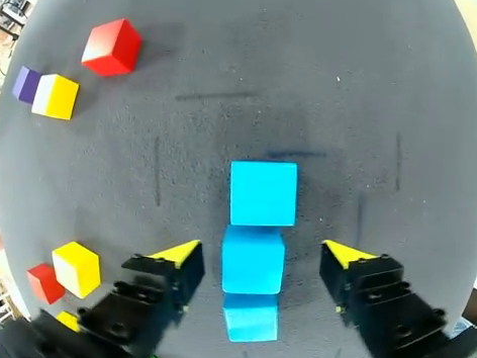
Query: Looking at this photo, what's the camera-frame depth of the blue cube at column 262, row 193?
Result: Roughly 9.7 cm.
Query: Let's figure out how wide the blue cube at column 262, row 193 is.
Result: Roughly 3.0 cm.
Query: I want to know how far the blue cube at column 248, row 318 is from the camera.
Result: Roughly 9.7 cm.
